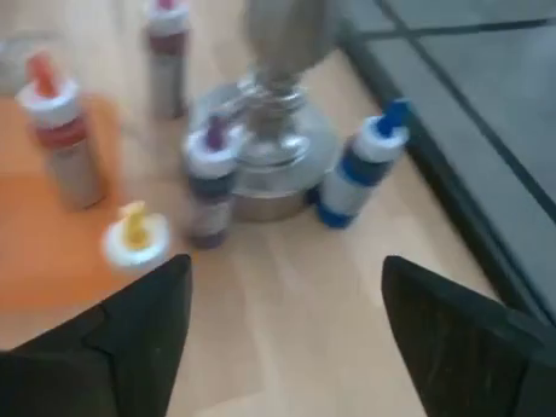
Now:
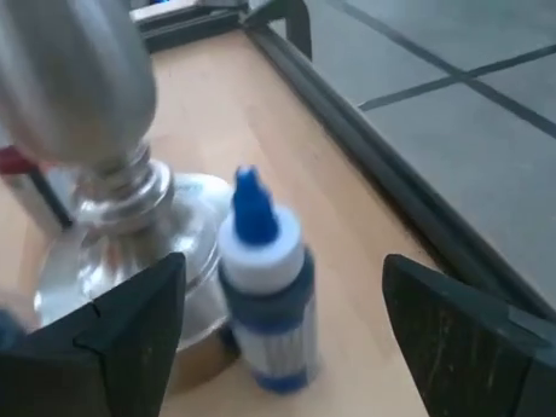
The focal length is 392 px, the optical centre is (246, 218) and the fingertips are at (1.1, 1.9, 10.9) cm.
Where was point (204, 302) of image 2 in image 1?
[300, 173]
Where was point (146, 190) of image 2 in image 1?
[289, 98]
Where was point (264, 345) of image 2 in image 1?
[353, 194]
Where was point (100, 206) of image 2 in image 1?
[259, 93]
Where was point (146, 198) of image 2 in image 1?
[286, 103]
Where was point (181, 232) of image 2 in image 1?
[292, 130]
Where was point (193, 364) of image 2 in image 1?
[288, 205]
